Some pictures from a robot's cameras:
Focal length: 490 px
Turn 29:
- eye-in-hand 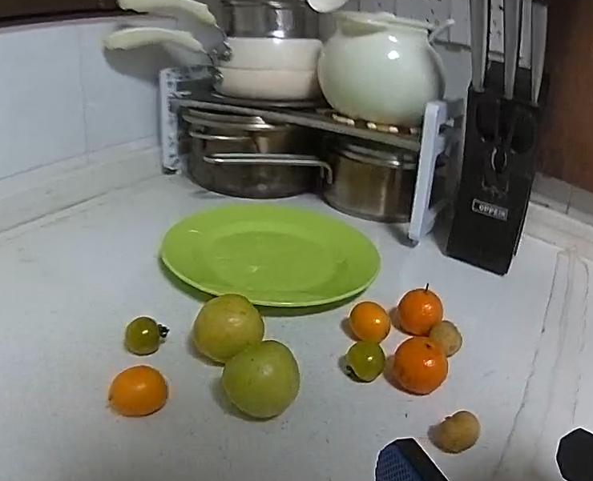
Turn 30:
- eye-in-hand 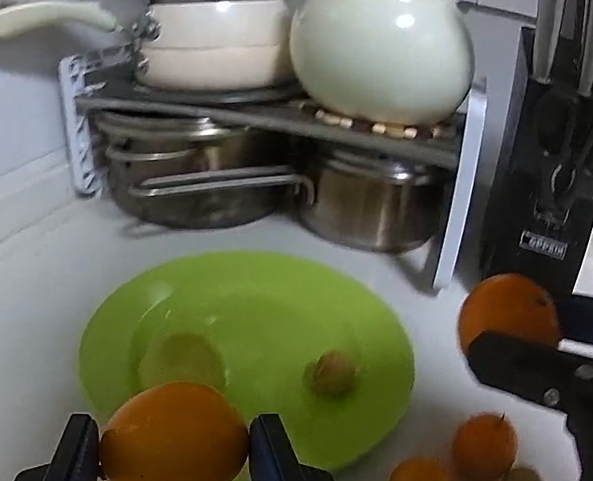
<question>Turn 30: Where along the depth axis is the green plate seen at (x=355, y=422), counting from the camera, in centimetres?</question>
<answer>roughly 27.3 centimeters</answer>
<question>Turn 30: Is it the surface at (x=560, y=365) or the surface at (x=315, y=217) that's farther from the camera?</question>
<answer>the surface at (x=315, y=217)</answer>
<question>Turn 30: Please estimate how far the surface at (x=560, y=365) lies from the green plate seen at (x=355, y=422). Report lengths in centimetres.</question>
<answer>roughly 16.7 centimeters</answer>
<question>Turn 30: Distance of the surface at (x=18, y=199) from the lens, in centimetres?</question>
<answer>roughly 45.2 centimeters</answer>
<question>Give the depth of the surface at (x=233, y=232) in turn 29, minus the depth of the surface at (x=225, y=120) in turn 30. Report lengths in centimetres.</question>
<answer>15.2 centimeters</answer>
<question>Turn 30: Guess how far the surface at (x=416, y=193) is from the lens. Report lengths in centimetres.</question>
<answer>roughly 44.9 centimeters</answer>
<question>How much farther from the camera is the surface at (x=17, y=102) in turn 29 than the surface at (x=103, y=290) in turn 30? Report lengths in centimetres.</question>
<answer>13.7 centimeters</answer>
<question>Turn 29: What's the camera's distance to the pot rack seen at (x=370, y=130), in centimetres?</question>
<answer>roughly 56.2 centimeters</answer>
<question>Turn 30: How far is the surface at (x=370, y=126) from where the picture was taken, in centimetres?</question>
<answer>roughly 38.6 centimeters</answer>
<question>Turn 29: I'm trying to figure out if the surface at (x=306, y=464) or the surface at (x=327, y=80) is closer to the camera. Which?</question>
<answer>the surface at (x=306, y=464)</answer>
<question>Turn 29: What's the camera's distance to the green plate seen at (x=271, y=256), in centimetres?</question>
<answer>roughly 52.3 centimeters</answer>
